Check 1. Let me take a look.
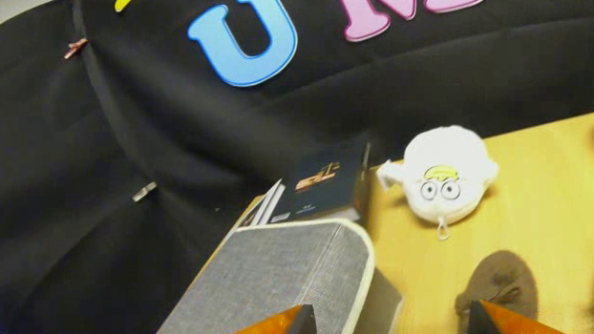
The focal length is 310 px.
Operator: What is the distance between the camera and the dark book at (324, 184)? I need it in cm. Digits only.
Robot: 54.4
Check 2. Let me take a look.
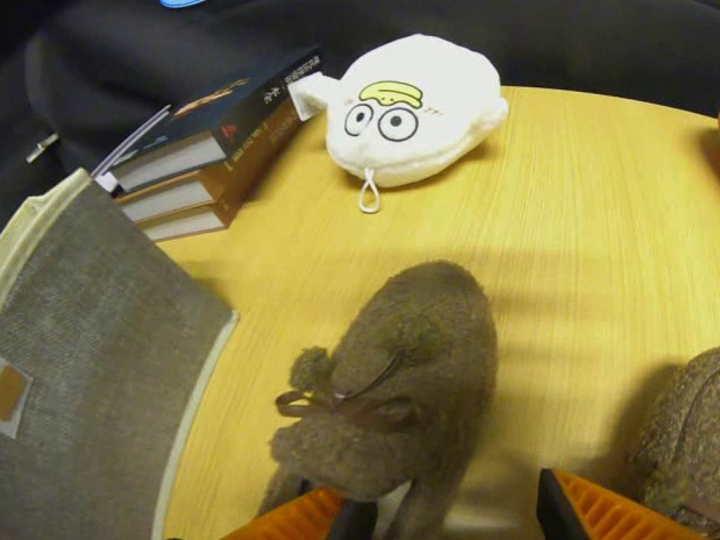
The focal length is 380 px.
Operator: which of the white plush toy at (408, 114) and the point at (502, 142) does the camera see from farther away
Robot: point at (502, 142)
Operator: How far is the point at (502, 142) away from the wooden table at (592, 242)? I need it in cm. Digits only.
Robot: 16.9
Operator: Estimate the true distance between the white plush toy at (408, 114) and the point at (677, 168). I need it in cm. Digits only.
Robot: 25.2
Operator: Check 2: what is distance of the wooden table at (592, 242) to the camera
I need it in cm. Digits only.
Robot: 23.1
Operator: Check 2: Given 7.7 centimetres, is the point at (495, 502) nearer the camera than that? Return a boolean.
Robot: false
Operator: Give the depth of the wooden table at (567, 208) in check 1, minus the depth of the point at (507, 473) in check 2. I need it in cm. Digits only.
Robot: 15.9
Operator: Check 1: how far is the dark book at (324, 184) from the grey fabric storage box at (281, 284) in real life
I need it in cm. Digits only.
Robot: 29.3
